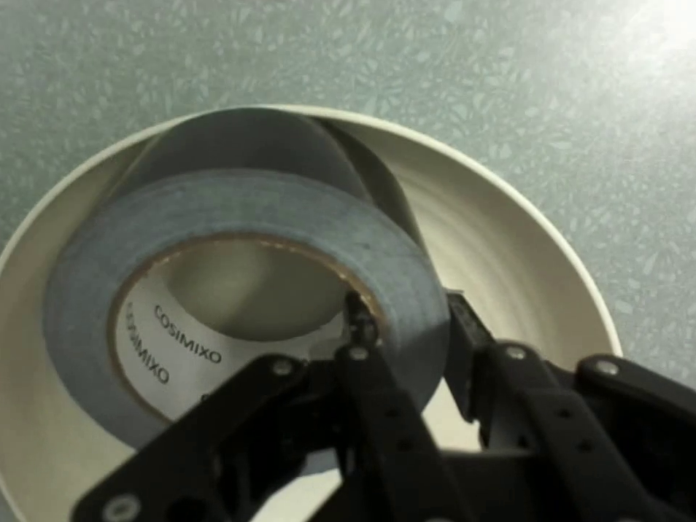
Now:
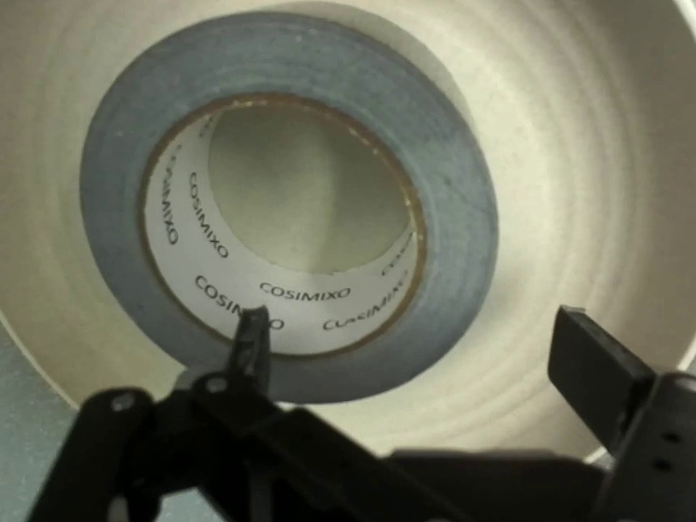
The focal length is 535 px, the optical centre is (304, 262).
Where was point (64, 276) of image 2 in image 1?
[59, 434]
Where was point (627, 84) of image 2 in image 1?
[537, 291]
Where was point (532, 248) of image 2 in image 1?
hidden
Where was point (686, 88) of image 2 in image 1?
[578, 299]
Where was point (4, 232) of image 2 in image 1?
[9, 397]
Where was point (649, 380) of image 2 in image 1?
on the gripper
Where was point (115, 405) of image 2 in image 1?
on the gripper
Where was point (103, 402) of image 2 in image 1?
on the gripper
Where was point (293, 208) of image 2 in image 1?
hidden
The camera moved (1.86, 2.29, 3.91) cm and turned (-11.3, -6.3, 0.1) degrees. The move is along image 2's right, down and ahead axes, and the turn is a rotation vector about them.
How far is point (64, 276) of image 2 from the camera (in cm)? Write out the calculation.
Same point in image 1: (59, 434)
Lens distortion: small
Corrected for the turn = (59, 434) rotated by (11.3, 6.3, -0.1) degrees = (136, 319)
Disparity in x = 136 - 64 = 72 px
Pixels from centre = 136 - 304 = -168 px
Depth = (focal length · move right - pixels from centre · move ahead) / disparity = (535 · 1.86 - (-168) · 3.91) / 72 = (995.1 - (-656.88)) / 72 = 1651.98 / 72 = 22.9 cm
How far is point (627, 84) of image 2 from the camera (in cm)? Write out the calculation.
Same point in image 1: (537, 291)
Lens distortion: small
Corrected for the turn = (537, 291) rotated by (11.3, 6.3, -0.1) degrees = (613, 183)
Disparity in y = 183 - 84 = 99 px
Pixels from centre = 183 - 262 = -79 px
Depth = (focal length · move down - pixels from centre · move ahead) / disparity = (535 · 2.29 - (-79) · 3.91) / 99 = (1225.15 - (-308.89)) / 99 = 1534.04 / 99 = 15.5 cm
